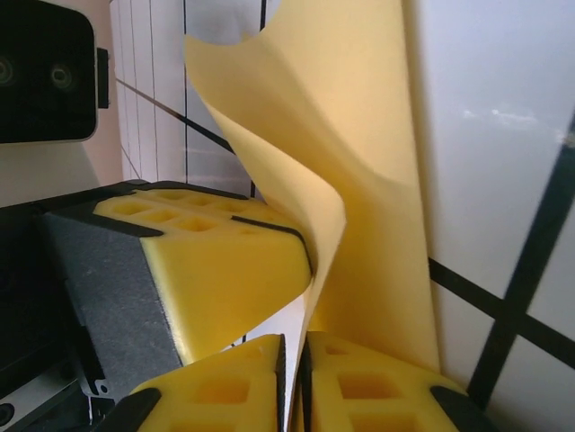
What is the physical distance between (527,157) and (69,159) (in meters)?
0.136

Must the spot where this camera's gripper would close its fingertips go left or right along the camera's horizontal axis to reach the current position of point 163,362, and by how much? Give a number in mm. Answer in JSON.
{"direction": "left", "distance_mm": 32}

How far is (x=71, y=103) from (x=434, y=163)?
0.389 feet

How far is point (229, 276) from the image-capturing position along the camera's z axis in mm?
86

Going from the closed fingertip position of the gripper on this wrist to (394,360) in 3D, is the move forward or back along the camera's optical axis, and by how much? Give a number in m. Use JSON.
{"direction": "back", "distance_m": 0.020}

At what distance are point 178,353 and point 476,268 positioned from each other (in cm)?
6.7

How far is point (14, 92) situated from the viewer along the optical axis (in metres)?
0.104

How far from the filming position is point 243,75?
0.412 feet

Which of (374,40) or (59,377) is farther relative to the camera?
(59,377)

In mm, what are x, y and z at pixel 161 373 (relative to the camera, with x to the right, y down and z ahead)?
(-32, 39, 89)

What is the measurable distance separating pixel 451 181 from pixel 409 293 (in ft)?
0.084

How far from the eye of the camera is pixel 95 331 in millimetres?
97

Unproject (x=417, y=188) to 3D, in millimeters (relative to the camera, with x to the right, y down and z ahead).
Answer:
(26, -6, 70)

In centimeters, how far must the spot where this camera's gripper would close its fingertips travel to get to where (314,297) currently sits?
1.5

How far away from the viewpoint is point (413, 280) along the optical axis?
7.3 cm

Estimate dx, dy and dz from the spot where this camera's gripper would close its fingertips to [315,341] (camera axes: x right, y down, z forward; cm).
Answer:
(0.5, -0.6, -1.1)

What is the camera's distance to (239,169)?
150 millimetres

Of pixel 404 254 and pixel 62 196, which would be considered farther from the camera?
pixel 62 196

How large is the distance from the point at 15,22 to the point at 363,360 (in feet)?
0.425

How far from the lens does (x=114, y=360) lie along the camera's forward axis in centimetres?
9.6

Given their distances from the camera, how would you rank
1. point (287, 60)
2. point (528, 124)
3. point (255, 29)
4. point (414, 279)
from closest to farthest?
1. point (528, 124)
2. point (414, 279)
3. point (287, 60)
4. point (255, 29)

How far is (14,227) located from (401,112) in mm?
106

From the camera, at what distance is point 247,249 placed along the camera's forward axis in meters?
0.087

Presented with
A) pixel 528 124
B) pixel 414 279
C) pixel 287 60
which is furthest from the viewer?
pixel 287 60

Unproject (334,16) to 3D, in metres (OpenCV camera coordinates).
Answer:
(0.011, -0.048, 0.084)

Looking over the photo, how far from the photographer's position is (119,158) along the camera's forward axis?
60.3 cm
